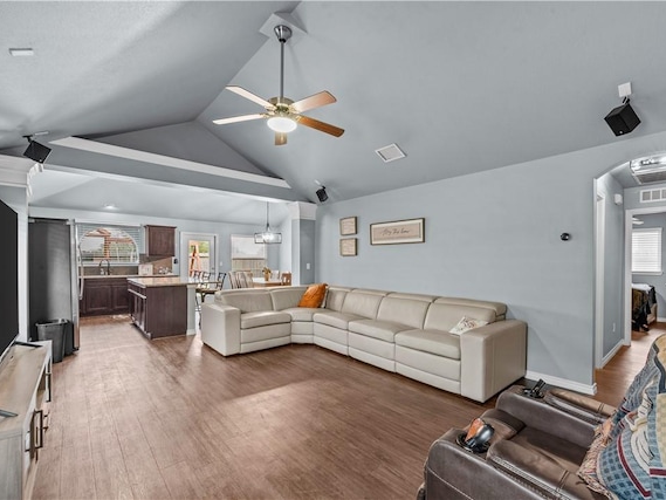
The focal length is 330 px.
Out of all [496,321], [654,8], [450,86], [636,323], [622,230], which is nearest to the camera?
[654,8]

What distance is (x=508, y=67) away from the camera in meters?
2.65

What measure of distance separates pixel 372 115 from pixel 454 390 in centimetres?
308

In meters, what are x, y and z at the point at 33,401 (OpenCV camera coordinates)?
(-1.58, 0.80, 1.78)

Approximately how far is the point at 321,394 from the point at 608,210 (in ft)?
14.0

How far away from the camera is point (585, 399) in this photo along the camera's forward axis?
5.29 ft

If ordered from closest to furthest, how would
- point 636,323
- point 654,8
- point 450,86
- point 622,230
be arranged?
point 654,8, point 450,86, point 622,230, point 636,323

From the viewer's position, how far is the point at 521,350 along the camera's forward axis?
3.50 m

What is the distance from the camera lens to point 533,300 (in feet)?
11.6

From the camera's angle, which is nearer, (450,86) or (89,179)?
(450,86)

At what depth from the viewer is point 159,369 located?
12.9ft

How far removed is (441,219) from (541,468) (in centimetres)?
360

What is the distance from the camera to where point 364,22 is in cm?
268

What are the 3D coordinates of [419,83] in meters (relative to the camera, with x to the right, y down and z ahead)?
(0.84, -1.60, 3.10)

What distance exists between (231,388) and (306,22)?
140 inches

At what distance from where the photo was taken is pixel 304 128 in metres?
4.44

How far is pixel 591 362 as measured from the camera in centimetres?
316

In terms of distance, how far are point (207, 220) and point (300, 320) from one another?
579 centimetres

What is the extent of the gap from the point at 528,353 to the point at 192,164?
5.24m

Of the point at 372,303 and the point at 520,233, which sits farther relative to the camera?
the point at 372,303

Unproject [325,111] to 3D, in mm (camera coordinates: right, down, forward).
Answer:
(-75, -1655, 3908)

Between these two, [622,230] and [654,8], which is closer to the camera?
[654,8]

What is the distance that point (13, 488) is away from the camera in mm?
1451
